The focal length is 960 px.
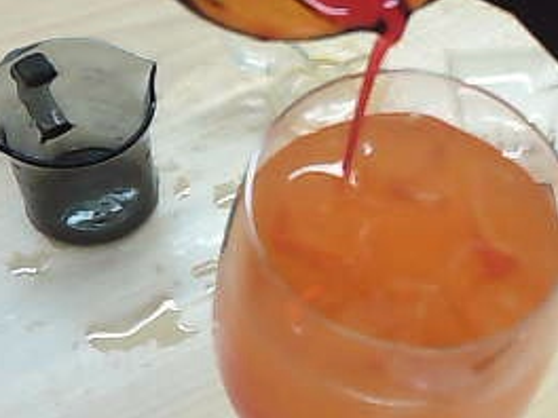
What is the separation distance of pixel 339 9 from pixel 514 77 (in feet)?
1.083

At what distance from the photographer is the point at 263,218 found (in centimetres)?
17.7

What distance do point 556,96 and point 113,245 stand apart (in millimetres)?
218

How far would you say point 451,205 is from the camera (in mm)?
178

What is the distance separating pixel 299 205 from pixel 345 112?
0.024 metres

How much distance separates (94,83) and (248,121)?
0.076m

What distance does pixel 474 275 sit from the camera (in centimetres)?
16.9

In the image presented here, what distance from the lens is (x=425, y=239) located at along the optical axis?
17.4 cm

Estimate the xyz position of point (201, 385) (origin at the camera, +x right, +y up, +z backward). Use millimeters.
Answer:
(-28, -66, -371)

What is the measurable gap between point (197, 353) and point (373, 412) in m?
0.210

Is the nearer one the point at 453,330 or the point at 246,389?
the point at 453,330

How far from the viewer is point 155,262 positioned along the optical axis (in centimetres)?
39.9

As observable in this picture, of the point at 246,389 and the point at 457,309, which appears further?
the point at 246,389

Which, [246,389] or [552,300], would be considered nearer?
[552,300]

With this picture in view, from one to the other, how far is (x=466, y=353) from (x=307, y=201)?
0.041 metres

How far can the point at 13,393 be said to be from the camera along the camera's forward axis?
14.50 inches

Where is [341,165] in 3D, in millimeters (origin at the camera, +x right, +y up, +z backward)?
(12, 8, -183)

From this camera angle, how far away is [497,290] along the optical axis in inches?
6.61

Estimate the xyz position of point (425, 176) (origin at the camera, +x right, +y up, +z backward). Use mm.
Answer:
(28, 6, -181)

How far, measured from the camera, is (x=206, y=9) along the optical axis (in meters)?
0.140

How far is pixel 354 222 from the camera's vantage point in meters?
0.175
